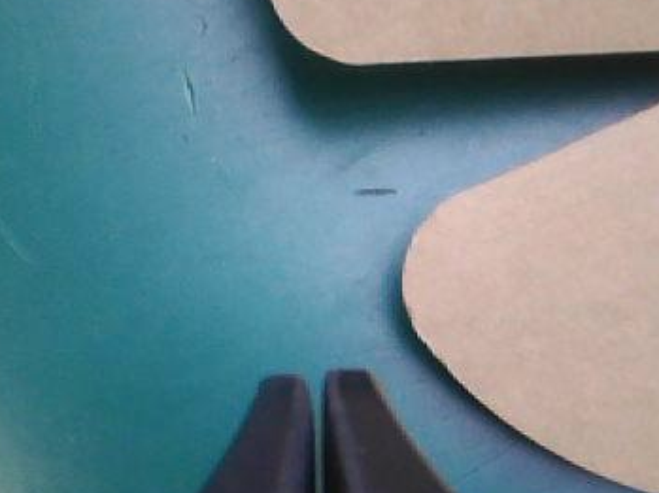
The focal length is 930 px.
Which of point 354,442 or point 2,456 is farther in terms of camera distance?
point 2,456

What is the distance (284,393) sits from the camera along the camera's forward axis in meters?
0.11

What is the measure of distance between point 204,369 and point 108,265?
3.2 centimetres

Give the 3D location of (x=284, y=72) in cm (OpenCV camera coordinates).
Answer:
(-1.0, -4.0, 21.3)

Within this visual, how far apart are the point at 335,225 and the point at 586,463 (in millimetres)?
73

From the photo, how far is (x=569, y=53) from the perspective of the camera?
19.8 centimetres

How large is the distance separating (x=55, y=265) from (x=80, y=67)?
0.152 ft

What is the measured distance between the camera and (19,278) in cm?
20.7

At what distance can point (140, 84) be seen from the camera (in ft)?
0.70

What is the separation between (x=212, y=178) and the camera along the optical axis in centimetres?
21.0

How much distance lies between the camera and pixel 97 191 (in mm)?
210

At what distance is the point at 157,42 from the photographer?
0.702ft

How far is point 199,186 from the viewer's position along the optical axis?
0.689ft

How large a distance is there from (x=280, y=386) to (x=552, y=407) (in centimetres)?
10.3

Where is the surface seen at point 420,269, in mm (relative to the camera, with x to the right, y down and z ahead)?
(20, 5, 203)

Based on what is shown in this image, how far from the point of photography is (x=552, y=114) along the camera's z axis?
21.3 cm

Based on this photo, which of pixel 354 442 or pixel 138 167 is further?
pixel 138 167

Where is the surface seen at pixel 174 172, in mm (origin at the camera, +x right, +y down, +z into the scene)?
(-35, -17, 211)

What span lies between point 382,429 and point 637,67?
0.14 meters

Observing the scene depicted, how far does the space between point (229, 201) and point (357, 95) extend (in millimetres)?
38
